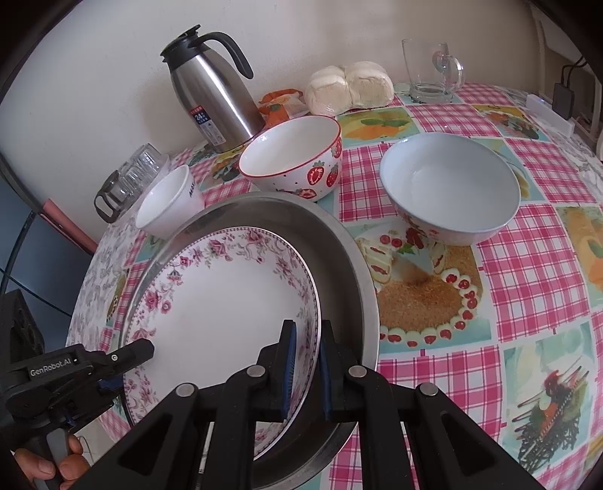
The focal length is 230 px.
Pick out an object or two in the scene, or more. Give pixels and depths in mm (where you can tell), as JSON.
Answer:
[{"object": "pale blue bowl", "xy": [448, 188], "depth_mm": 162}, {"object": "small white bowl", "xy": [165, 203]}, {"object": "glass jar", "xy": [132, 176]}, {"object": "strawberry bowl", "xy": [294, 158], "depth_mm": 268}, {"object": "glass mug", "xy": [433, 71]}, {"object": "steel thermos jug", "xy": [214, 90], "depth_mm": 303}]

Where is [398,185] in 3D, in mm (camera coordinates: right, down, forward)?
(73, -63, 164)

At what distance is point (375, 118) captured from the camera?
28.7cm

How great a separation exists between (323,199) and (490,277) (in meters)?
0.181

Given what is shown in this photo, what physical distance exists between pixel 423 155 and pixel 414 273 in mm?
106

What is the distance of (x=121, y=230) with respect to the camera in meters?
0.464

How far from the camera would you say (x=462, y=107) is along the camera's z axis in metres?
0.247

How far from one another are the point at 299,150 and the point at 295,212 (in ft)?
0.472

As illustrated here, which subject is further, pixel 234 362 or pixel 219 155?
pixel 219 155

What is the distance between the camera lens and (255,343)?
151 millimetres

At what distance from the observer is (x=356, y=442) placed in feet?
0.400

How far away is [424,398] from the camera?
0.197ft

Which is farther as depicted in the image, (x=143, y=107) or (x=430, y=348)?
(x=143, y=107)

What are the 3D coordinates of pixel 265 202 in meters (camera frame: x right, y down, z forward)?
(-0.032, -0.050, 0.176)

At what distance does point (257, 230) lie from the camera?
0.158 meters

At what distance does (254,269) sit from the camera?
17.3 cm

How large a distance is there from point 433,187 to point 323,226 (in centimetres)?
10.9

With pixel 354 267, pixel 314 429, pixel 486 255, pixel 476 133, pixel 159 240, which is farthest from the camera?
pixel 159 240
